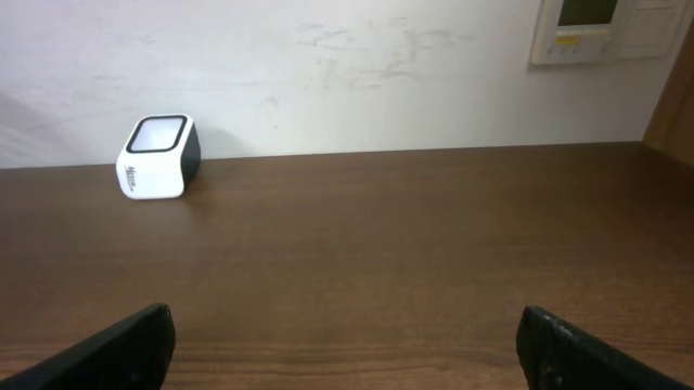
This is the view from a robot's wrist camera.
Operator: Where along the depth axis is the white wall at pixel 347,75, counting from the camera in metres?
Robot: 0.569 metres
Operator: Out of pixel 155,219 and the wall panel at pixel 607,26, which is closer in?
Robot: pixel 155,219
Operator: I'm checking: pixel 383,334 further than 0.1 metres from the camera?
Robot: yes
